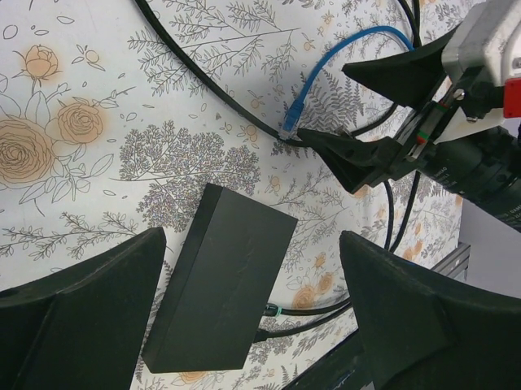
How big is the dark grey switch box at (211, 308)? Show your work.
Physical size ≈ 15.6 cm
Endpoints: (188, 371), (252, 201)
Size in the image = √((252 − 188)² + (371 − 201)²) = 182 px
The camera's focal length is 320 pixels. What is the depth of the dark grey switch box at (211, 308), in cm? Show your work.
Distance = focal length × physical size ÷ size in the image = 320 × 15.6 ÷ 182 = 27.4 cm
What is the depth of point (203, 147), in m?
0.268
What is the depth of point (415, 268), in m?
0.096
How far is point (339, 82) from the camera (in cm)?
35.7
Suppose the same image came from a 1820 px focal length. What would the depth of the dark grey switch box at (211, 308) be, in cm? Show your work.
Distance = focal length × physical size ÷ size in the image = 1820 × 15.6 ÷ 182 = 156.0 cm
